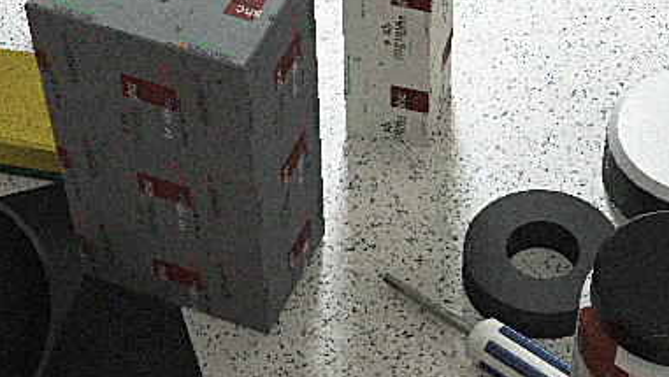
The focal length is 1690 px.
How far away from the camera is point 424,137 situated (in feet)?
2.586

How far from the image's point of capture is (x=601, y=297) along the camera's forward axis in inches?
22.38

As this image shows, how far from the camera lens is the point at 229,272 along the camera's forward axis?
69.9 centimetres

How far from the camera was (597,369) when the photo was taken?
584 mm

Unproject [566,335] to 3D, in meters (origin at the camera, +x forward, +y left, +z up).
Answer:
(0.719, -0.099, -0.063)

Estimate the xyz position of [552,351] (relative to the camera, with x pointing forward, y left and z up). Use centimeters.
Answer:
(71.5, -9.3, -6.9)

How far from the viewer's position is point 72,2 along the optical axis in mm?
625

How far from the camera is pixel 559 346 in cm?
71.7

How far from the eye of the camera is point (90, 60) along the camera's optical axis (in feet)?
2.077

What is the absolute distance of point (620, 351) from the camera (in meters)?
0.572
